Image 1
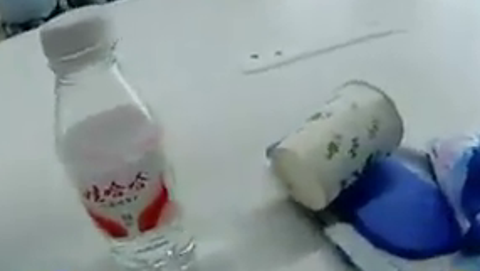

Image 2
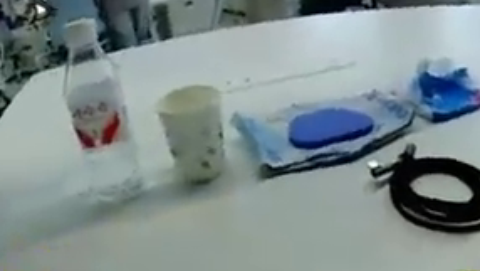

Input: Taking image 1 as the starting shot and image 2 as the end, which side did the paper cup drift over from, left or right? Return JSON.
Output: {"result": "right"}
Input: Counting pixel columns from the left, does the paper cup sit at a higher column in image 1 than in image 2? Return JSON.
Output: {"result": "yes"}
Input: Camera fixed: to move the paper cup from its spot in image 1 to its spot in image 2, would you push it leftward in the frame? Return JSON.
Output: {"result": "yes"}
